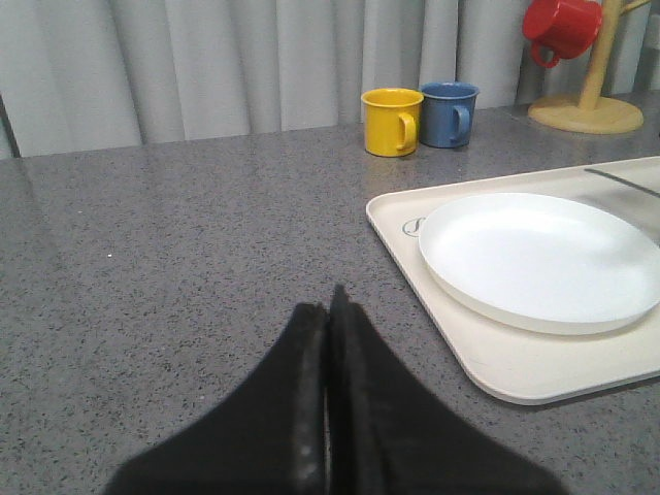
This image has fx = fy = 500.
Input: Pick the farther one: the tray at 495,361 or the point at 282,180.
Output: point at 282,180
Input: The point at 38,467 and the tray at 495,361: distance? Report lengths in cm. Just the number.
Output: 27
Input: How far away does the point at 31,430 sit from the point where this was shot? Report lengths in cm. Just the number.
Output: 29
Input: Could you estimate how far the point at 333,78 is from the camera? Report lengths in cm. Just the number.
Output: 72
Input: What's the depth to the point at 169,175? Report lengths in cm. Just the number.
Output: 61
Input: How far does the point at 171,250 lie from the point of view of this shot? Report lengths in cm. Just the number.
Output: 46
